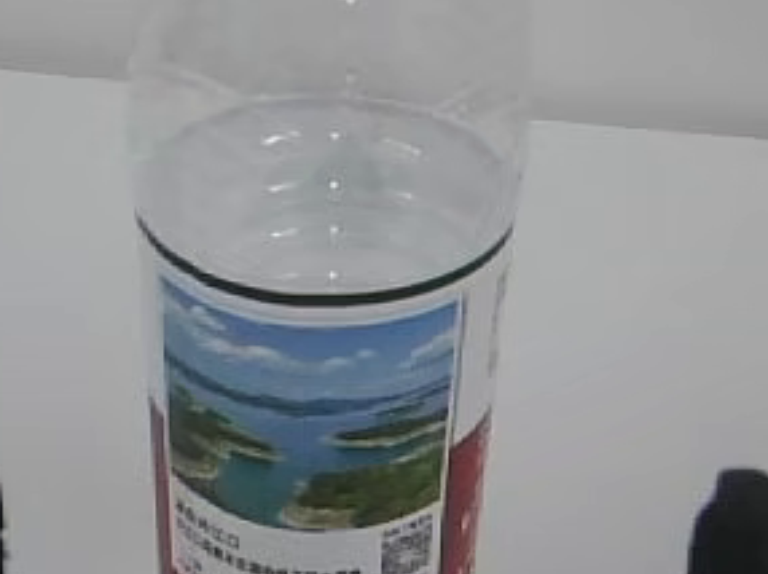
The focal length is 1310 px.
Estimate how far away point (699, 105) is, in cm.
52.3
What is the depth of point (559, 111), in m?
0.53
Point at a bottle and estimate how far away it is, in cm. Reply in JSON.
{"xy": [331, 65], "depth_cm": 18.8}
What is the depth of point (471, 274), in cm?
20.2
